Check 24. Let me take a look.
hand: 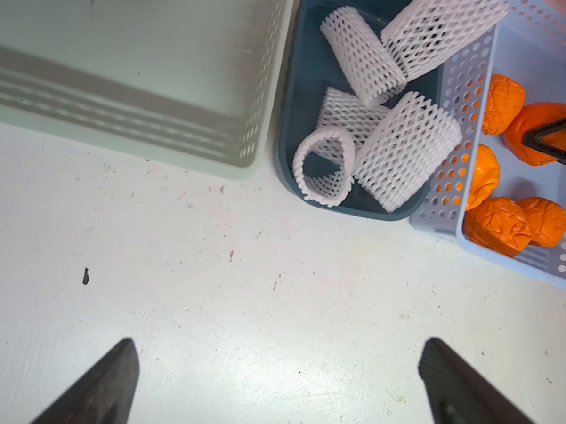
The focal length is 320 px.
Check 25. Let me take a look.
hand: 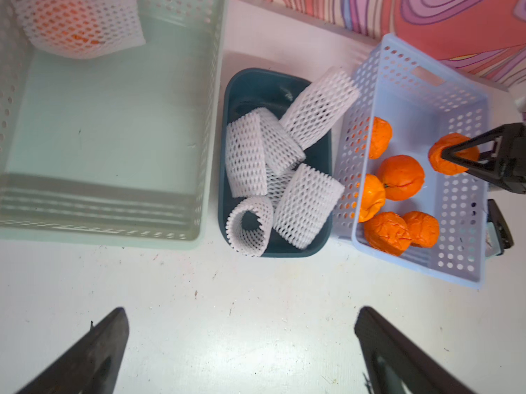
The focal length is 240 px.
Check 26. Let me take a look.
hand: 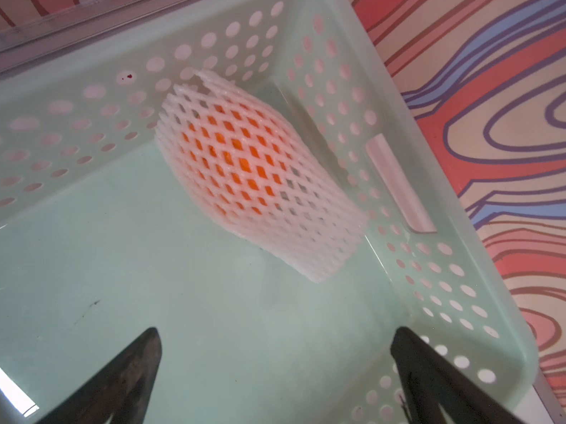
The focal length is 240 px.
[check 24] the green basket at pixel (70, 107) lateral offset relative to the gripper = 7.5 inches to the left
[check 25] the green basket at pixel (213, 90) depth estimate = 11.7 inches
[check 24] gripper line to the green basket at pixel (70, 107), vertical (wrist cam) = 0.5 inches up
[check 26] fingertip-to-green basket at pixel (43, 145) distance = 5.4 inches
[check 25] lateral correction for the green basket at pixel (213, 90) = Left
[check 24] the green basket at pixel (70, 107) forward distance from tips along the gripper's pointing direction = 8.7 inches
